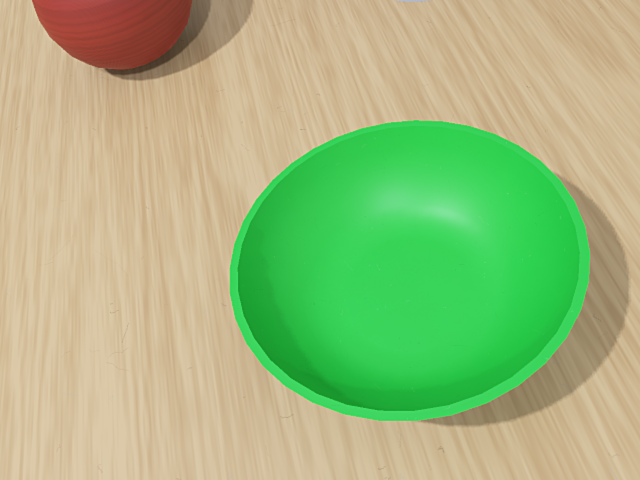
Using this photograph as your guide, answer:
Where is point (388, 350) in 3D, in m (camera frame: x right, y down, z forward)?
(0.024, 0.039, 0.231)

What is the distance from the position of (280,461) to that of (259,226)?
0.083 metres

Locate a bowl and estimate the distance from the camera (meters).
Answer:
[409, 270], 0.248 meters

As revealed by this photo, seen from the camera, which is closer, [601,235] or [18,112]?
[601,235]

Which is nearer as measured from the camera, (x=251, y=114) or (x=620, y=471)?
(x=620, y=471)

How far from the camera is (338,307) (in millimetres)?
245

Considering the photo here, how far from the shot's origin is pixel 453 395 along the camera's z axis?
0.664ft

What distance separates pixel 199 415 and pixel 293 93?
0.543 feet

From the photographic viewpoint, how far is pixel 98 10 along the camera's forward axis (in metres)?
0.311

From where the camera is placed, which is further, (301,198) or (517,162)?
(301,198)

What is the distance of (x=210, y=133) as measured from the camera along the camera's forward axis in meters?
0.321

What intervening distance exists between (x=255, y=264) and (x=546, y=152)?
5.13 inches

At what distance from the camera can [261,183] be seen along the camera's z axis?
29.5 centimetres

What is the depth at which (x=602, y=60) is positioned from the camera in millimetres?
296

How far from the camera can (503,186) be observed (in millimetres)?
241

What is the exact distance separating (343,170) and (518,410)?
10.9 cm

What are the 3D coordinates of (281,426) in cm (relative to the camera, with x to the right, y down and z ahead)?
(-1.3, 6.5, 22.7)

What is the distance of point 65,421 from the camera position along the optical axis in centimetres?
24.6
